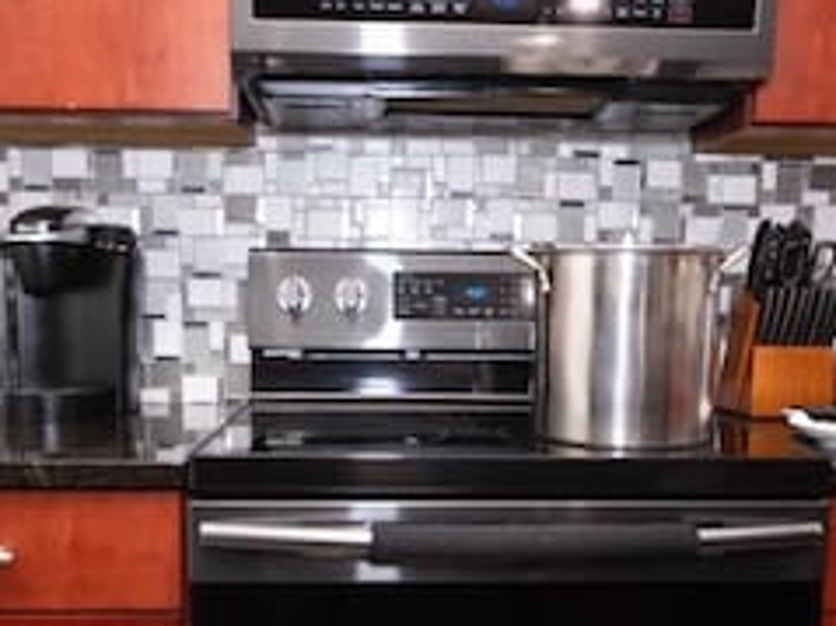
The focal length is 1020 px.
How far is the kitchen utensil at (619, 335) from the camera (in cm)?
122.5
